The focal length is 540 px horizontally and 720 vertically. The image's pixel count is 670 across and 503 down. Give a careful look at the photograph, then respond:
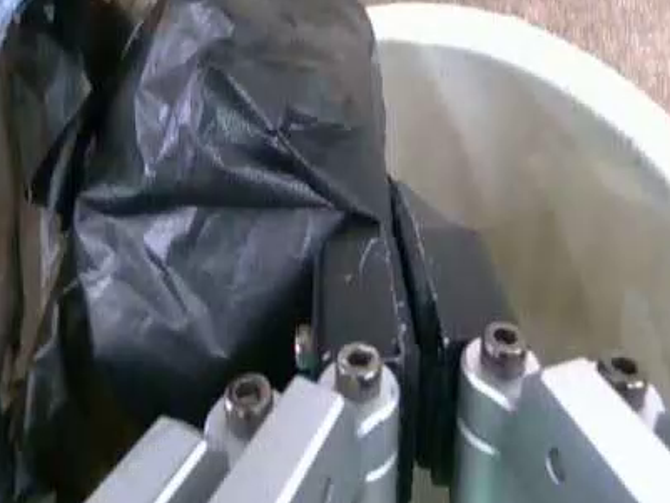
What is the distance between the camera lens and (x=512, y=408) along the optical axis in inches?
3.40

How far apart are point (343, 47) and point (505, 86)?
0.073 meters

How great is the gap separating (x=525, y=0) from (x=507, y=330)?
0.445 metres

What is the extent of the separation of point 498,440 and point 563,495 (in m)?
0.013

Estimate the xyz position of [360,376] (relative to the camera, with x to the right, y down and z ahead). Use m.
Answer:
(0.004, 0.014, 0.085)

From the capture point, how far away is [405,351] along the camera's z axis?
0.094m

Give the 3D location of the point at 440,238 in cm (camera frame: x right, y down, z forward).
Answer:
(2.2, -0.2, 11.7)

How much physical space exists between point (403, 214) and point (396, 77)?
3.51 inches

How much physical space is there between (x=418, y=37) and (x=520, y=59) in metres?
0.035

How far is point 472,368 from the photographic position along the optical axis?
0.090 m

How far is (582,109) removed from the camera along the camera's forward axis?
0.168 meters

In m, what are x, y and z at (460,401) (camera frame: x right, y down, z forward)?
(0.021, 0.019, 0.092)

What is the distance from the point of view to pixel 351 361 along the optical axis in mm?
89

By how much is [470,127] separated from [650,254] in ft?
0.223

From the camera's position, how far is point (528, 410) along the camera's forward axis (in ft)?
0.274

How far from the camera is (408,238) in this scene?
11.9cm

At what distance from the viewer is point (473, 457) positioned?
0.092 metres

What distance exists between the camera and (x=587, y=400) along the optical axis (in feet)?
0.248
